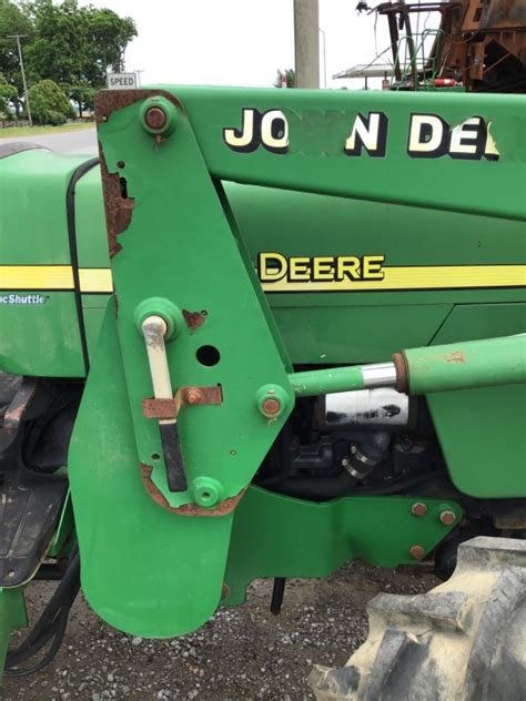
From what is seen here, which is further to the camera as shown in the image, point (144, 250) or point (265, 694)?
point (265, 694)

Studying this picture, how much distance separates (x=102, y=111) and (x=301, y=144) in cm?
39

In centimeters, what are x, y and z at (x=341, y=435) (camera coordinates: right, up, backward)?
(21, -23, -173)

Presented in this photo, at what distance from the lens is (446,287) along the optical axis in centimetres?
158

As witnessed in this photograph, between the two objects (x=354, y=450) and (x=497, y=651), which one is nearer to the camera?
(x=497, y=651)

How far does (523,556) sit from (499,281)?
0.65m

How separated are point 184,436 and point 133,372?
179 mm

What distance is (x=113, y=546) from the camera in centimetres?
150

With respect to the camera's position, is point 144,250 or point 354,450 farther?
point 354,450

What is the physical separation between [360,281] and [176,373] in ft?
1.75

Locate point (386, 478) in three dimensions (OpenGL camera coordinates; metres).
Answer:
(0.35, -0.36, -1.81)

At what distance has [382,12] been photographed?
227 inches

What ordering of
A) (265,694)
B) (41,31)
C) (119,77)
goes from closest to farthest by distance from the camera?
(265,694), (119,77), (41,31)

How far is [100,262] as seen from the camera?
1.57 metres

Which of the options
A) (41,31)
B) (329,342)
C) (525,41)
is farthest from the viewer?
(41,31)

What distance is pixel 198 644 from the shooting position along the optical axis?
240 centimetres

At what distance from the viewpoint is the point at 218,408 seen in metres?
1.37

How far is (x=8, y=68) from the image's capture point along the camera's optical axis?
58156mm

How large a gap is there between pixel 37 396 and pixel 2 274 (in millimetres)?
333

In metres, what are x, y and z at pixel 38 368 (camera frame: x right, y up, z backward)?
(-0.58, -0.05, -1.64)

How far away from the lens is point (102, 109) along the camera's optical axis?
121 centimetres

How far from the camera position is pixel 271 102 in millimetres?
1238

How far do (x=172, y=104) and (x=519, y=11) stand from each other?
4352 mm
